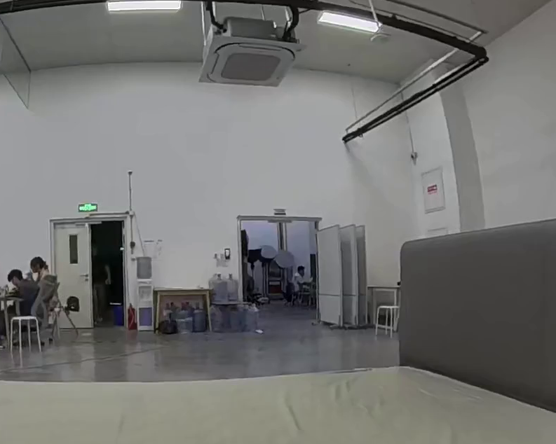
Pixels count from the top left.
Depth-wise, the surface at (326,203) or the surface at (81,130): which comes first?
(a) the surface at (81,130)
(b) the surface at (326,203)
(a)
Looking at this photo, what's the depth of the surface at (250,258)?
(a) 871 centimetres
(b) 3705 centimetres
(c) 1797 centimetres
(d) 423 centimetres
(a)
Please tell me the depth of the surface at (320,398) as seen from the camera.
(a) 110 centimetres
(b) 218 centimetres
(a)
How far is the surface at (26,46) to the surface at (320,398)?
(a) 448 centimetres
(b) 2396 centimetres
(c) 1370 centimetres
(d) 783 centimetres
(d)
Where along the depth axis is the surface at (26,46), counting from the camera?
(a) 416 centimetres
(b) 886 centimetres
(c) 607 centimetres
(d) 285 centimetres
(c)
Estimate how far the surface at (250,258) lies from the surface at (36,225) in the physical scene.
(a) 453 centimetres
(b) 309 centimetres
(a)
